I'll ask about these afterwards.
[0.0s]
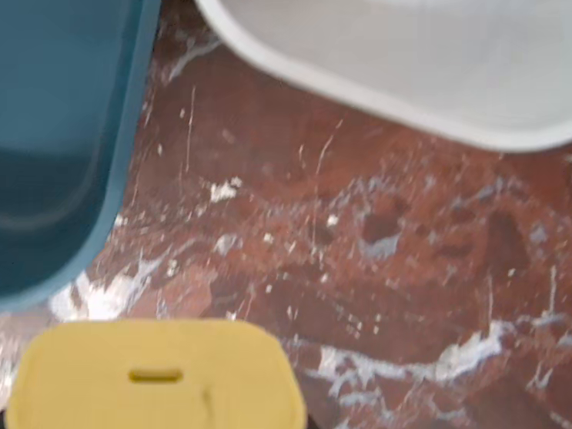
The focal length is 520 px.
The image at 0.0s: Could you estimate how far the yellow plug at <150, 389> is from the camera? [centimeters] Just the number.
8.0
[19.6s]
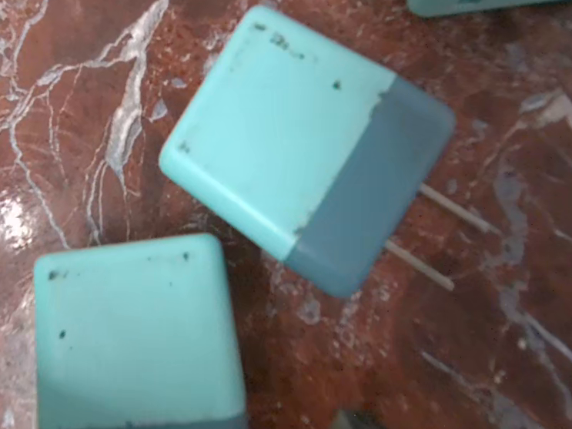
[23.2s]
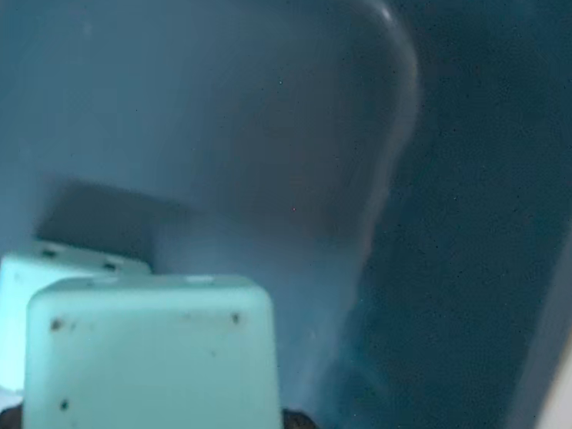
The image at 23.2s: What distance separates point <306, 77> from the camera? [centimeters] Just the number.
16.0
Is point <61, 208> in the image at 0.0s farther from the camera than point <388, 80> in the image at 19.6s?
Yes.
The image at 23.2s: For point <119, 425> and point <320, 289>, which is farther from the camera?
point <320, 289>
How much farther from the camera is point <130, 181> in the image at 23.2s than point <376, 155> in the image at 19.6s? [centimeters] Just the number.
5.0
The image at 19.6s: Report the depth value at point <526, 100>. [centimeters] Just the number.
13.5
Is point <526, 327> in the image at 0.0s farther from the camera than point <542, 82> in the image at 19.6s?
Yes.
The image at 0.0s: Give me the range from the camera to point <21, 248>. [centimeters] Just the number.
20.2
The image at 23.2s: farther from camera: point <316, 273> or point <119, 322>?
point <316, 273>
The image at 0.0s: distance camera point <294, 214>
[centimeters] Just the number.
25.0
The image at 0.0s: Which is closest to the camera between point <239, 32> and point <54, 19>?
point <239, 32>
